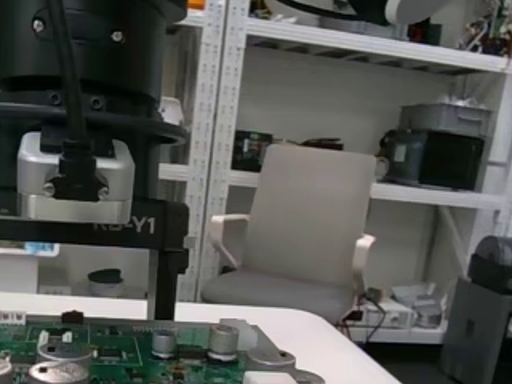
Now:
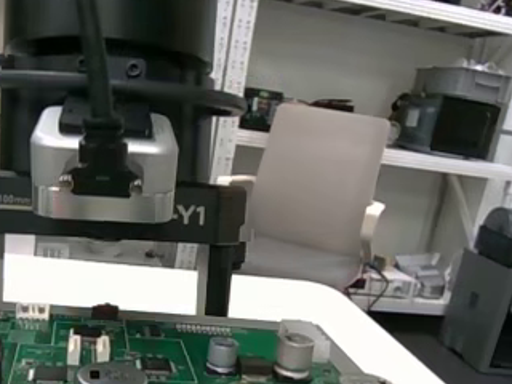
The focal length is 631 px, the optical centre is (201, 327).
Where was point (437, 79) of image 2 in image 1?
[421, 115]
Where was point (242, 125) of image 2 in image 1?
[234, 166]
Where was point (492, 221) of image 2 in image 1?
[482, 249]
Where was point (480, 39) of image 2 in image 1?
[462, 76]
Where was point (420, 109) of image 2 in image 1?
[406, 145]
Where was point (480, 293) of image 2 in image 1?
[476, 320]
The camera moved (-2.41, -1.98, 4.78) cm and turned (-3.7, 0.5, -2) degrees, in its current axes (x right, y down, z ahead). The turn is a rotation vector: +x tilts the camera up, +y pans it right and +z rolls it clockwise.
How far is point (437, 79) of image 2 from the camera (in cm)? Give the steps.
In image 1: (421, 115)
Lens distortion: small
With the camera's turn undone = (421, 115) rotated by (3.7, -0.5, 2) degrees = (428, 77)
Disparity in x = 428 - 437 = -9 px, too small to triangulate
Depth ≈ 275.3 cm
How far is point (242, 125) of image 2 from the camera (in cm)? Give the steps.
In image 1: (234, 166)
Lens distortion: small
With the camera's turn undone = (234, 166) rotated by (3.7, -0.5, 2) degrees = (235, 123)
Disparity in x = 235 - 242 = -7 px, too small to triangulate
Depth ≈ 243.7 cm
